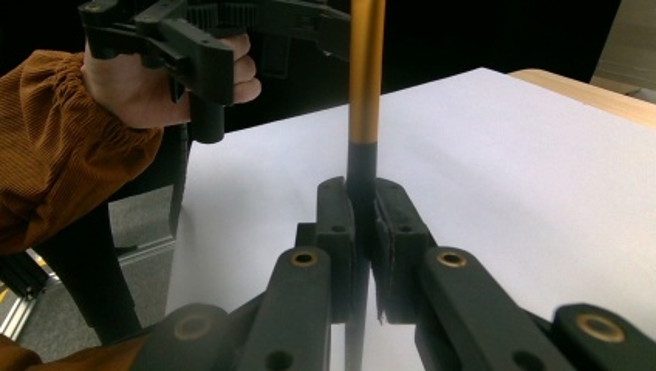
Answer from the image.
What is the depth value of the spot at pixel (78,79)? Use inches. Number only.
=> 9.8
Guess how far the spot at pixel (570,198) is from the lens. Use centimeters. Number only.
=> 28.7
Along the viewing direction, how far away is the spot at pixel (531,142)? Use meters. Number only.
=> 0.364
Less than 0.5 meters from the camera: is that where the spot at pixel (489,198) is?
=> yep
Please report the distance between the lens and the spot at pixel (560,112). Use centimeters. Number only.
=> 40.6
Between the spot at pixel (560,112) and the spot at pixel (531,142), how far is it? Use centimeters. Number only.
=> 8.7
